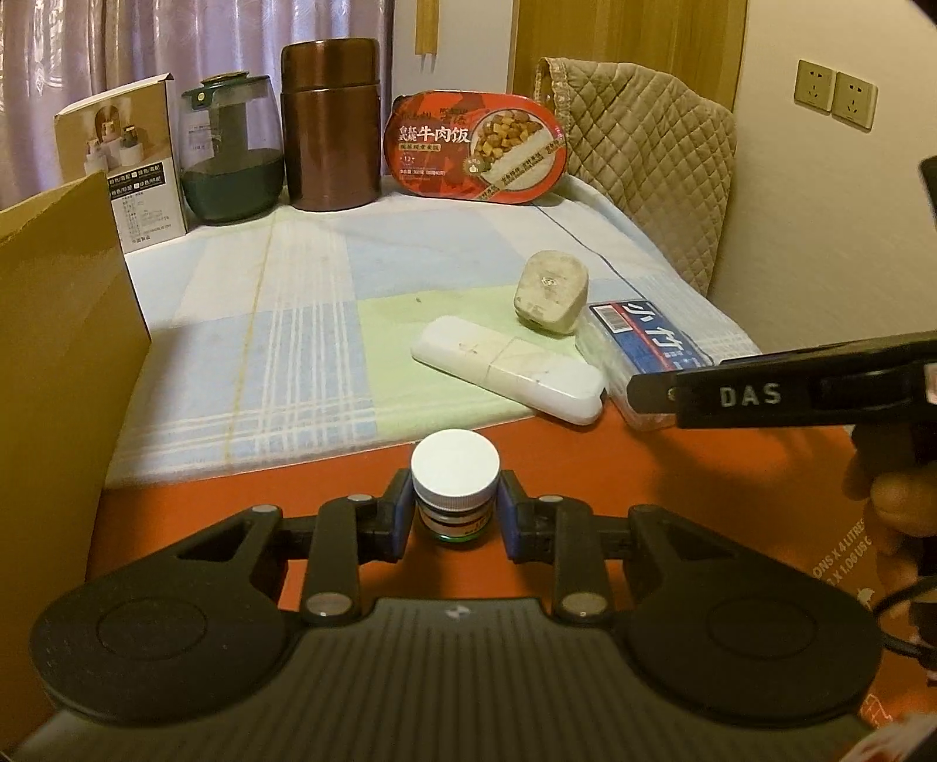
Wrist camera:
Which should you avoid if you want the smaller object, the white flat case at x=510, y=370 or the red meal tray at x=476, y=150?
the red meal tray

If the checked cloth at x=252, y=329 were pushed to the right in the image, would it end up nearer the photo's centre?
yes

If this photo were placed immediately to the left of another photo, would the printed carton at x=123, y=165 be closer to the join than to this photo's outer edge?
no

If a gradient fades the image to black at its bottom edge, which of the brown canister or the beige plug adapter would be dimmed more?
the beige plug adapter

